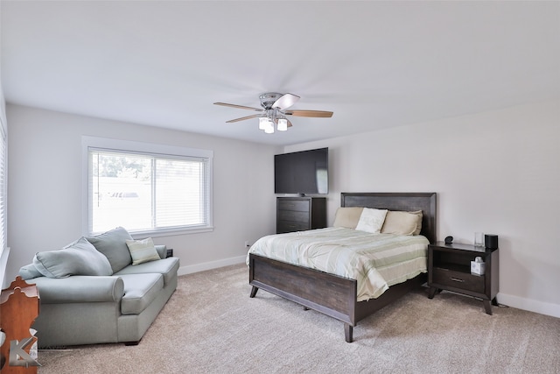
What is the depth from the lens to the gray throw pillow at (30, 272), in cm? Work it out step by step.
Edge pixels: (18, 275), (36, 268)
Actual size across the view ≈ 17.0 cm
Apparent size = √((36 − 18)² + (275 − 268)²) = 19 px
Focal length ≈ 280 px
Distance = focal length × actual size / apparent size = 280 × 17.0 / 19 = 250.5 cm
